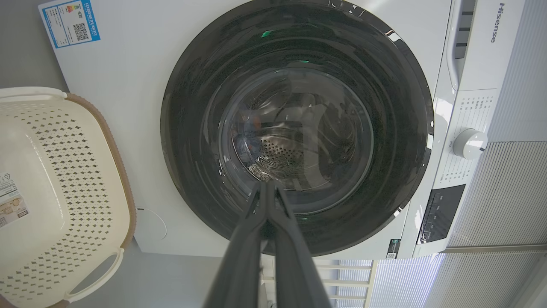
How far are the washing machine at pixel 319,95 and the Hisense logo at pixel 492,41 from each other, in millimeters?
258 millimeters.

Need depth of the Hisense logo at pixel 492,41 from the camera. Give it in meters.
0.279 meters.

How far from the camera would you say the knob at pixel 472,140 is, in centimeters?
33.6 centimeters.

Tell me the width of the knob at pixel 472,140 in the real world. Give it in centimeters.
5.3 centimeters.

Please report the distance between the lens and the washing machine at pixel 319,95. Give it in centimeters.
36.0 centimeters.

